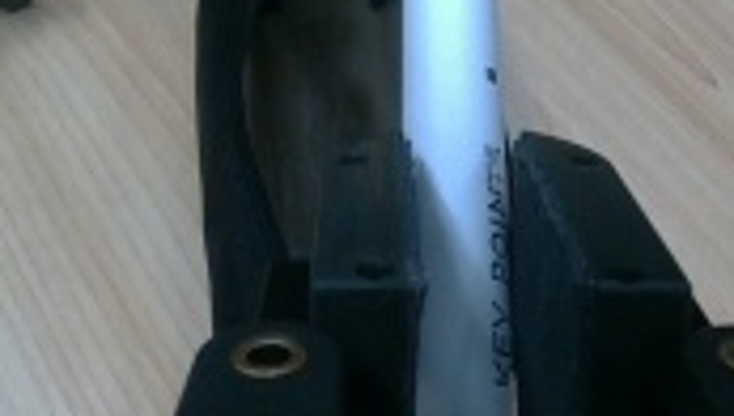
Please tell me the depth of the point @ [451, 48] as seen from the camera. Close to 11.6 cm.
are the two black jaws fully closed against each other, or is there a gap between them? There's a gap between them, with a pale cylindrical object in it.
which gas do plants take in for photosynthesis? Plants take in carbon dioxide for photosynthesis.
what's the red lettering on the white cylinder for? The lettering is dark, not red.
Could you tell me how far apart point [685, 120] and the point @ [451, 48] really are? My estimate is 21.1 cm.
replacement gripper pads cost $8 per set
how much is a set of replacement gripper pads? A set costs $8.
Which one is farther, camera-wise: point [702, 74] or point [345, 345]? Point [702, 74], I'd say.
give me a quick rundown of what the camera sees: A black gripper is in the foreground, with a white cylindrical object between its jaws. Behind it is a light surface with wood grain. The image is fairly blurry.
Point [702, 74] is how far from point [290, 146]? approx 14.3 cm
